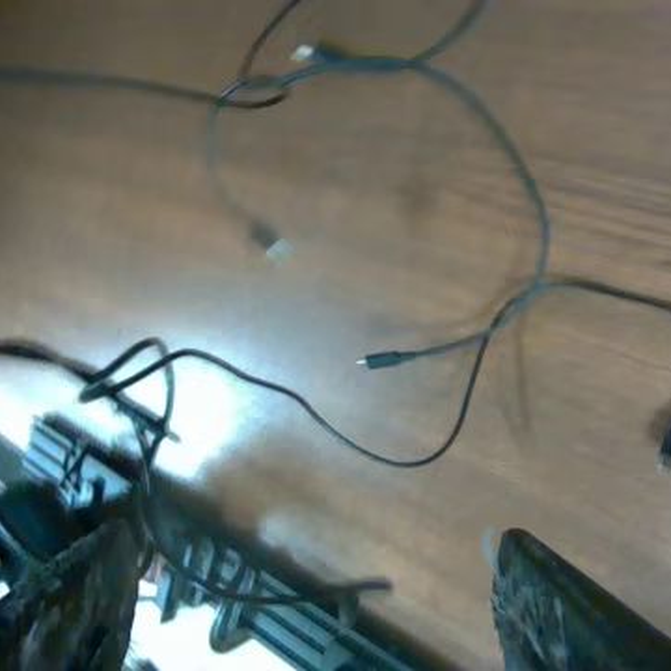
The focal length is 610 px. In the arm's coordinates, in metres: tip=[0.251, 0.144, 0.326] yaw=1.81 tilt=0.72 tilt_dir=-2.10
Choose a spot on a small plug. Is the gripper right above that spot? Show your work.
Small plug: at (383, 360)
Where the gripper would land: (608, 413)
Error right in the picture: about -0.159 m
Error up in the picture: about 0.033 m
Picture right, in the arm's axes = (cos(yaw), sin(yaw)) = (cos(1.81), sin(1.81)) = (-0.237, 0.972)
Picture up, in the arm's axes = (-sin(yaw), cos(yaw)) = (-0.972, -0.237)
Move = error right * picture right + error up * picture up = -0.159 * (-0.237, 0.972) + 0.033 * (-0.972, -0.237) = (0.006, -0.162) m
Target = tip + move = (0.251, 0.144) + (0.006, -0.162) = (0.257, -0.018) m
Length of the move = sqrt(0.006^2 + (-0.162)^2) = 0.162 m
Lined up (within 0.02 m)? 0.162 >= 0.02, so no
